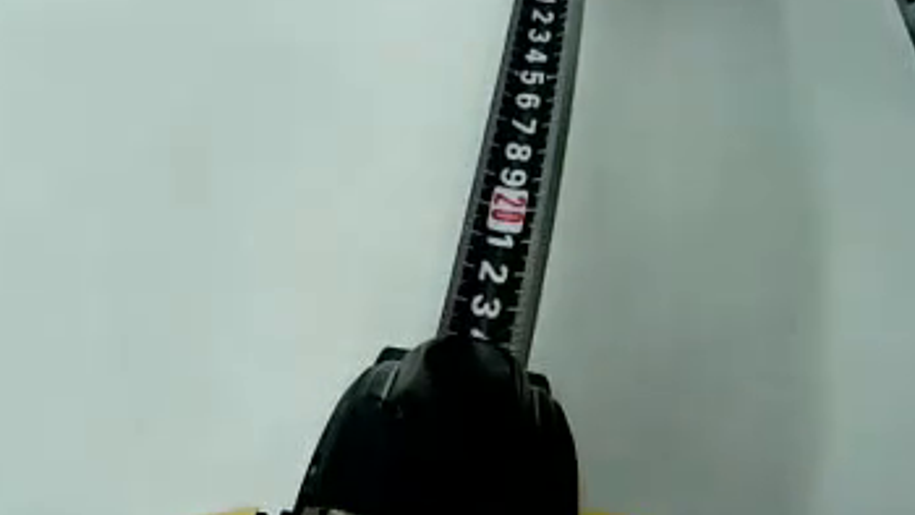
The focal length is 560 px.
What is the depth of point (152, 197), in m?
0.184
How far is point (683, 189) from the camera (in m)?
0.179
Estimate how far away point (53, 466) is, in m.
0.150
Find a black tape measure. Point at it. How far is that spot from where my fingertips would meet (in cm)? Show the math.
Where the fingertips would meet: pixel (439, 505), depth ≈ 11.6 cm
Black tape measure: pixel (495, 281), depth ≈ 16.2 cm
Forward = object depth - fingertip depth = 16.2 - 11.6 = 4.6 cm
Right of the fingertips ≈ 1.7 cm
Down from the fingertips ≈ -4.8 cm
Total distance = √(forward² + right² + down²) = √(4.6² + 1.7² + (-4.8)²) = 6.9 cm
